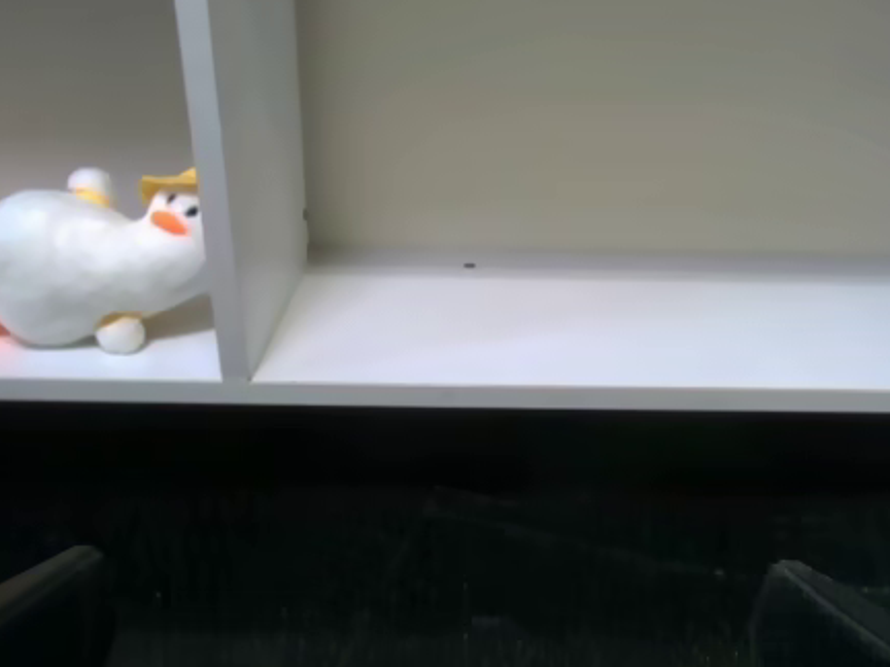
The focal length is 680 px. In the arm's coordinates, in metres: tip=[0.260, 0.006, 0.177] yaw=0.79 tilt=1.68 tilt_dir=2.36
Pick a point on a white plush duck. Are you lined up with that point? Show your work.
White plush duck: at (83, 270)
Spot straight below the gripper: below the picture
Gap right in the picture ≈ -0.191 m
Gap up in the picture ≈ 0.227 m
Picture right, in the arm's axes = (cos(yaw), sin(yaw)) = (cos(0.79), sin(0.79)) = (0.704, 0.710)
Picture up, in the arm's axes = (-sin(yaw), cos(yaw)) = (-0.710, 0.704)
Move = gap right × picture right + gap up × picture up = -0.191 × (0.704, 0.710) + 0.227 × (-0.710, 0.704) = (-0.296, 0.024) m
New position = tip + move = (0.260, 0.006) + (-0.296, 0.024) = (-0.036, 0.030) m
Length of the move = √((-0.296)² + 0.024²) = 0.297 m
Lined up (within 0.02 m)? 0.297 ≥ 0.02, so no
